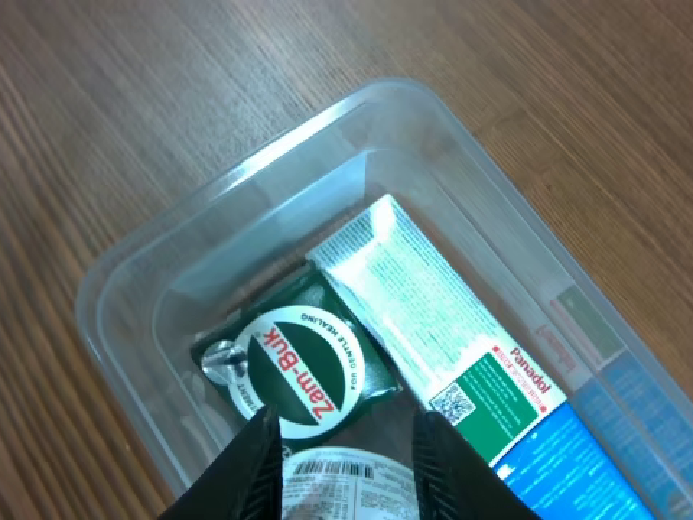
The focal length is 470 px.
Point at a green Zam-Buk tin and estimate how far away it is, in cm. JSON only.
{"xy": [289, 358], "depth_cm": 19.0}
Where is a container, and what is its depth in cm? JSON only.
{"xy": [386, 143], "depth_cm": 26.0}
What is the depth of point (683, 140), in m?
0.271
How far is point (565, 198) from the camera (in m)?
0.259
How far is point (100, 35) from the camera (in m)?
0.264
